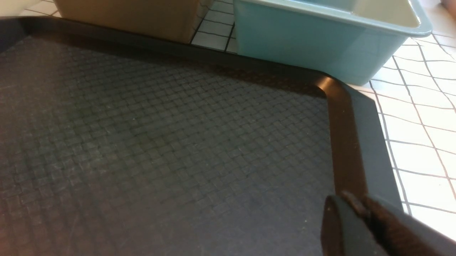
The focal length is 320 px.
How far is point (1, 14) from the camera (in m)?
0.370
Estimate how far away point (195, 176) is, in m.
0.259
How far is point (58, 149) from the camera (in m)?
0.263
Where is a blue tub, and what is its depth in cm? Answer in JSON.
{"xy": [306, 46], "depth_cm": 35.1}
